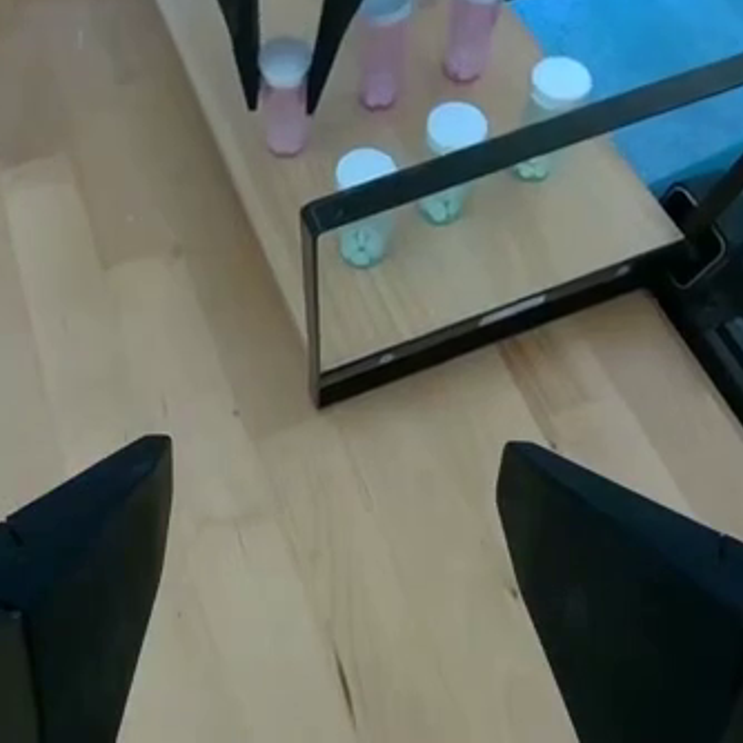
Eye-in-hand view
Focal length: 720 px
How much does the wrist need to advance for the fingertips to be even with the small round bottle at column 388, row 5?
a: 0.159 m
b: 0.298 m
b: 0.298 m
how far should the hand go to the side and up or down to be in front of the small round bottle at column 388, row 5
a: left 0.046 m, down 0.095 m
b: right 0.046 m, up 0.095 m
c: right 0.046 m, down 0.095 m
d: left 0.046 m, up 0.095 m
b: right 0.046 m, up 0.095 m
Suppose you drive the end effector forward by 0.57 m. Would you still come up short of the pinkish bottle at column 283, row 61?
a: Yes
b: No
b: No
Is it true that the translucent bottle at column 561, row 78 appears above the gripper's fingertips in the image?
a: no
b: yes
b: yes
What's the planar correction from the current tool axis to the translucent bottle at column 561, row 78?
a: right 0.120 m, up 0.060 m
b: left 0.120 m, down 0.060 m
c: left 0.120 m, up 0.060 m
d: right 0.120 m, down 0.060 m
a: right 0.120 m, up 0.060 m
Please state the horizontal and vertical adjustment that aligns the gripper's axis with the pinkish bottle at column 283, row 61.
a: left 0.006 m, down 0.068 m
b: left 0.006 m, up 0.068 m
b: left 0.006 m, up 0.068 m
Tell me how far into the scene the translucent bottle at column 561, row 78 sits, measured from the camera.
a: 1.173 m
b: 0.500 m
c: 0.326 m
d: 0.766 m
c: 0.326 m
